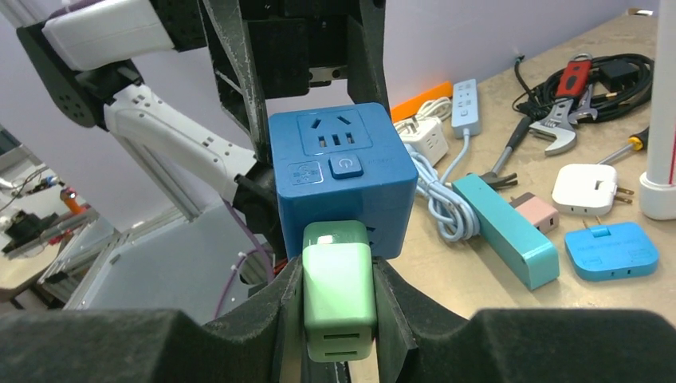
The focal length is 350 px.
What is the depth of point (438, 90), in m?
0.720
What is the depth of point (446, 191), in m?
0.440
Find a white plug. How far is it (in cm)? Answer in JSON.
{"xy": [585, 191], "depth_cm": 38.0}
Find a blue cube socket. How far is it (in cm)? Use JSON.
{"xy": [346, 173], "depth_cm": 13.7}
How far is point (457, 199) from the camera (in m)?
0.415
